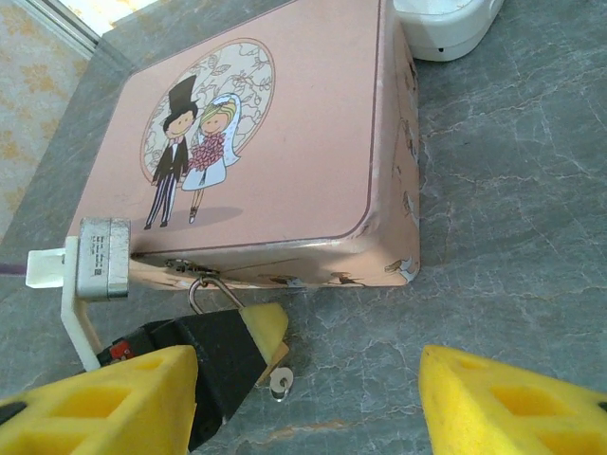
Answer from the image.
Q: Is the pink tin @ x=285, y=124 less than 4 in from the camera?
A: no
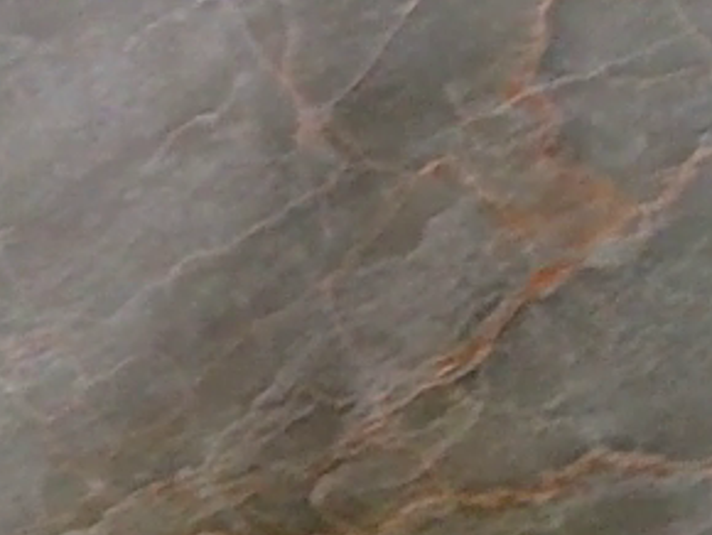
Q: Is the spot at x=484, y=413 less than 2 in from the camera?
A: no
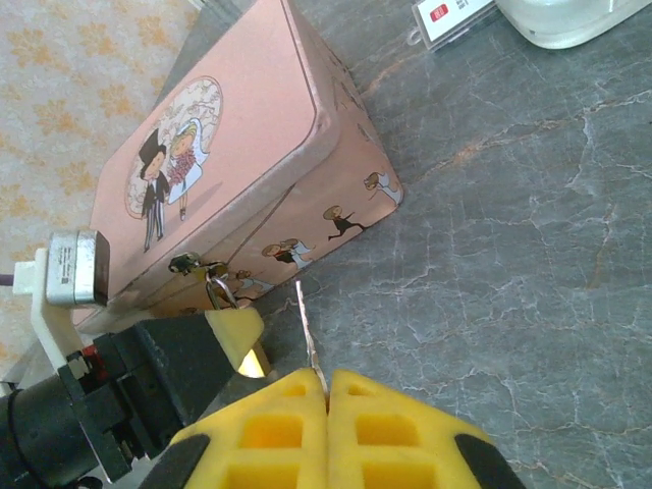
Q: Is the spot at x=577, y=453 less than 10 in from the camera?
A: yes
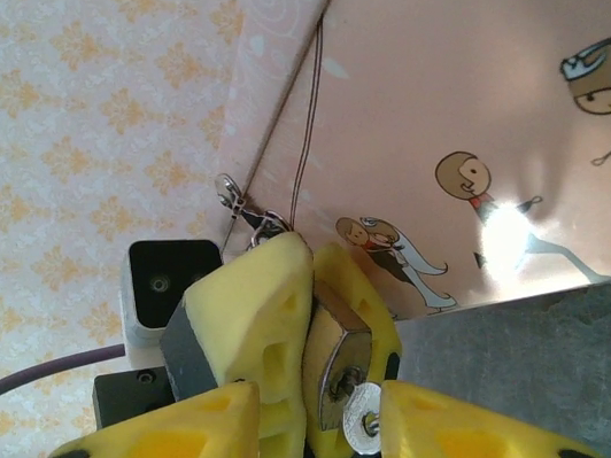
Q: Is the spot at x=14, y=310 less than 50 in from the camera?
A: yes
